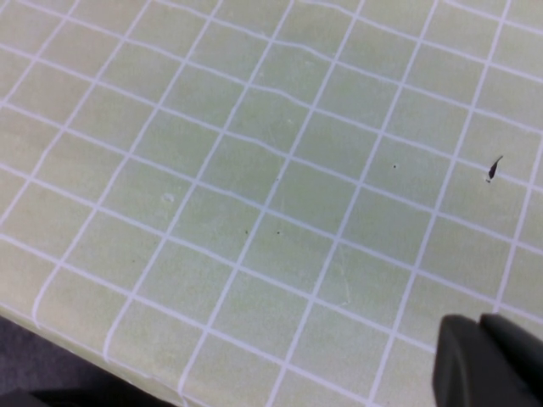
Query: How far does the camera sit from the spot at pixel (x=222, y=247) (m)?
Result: 0.317 m or so.
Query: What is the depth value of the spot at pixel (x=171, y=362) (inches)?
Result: About 11.6 in.
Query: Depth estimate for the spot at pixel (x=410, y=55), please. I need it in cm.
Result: It's roughly 36.9 cm from the lens.
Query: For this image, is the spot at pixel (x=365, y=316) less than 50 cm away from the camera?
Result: Yes.
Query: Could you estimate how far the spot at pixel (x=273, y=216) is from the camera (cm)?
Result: About 32.4 cm from the camera.
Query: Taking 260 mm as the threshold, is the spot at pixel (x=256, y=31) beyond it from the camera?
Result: Yes.
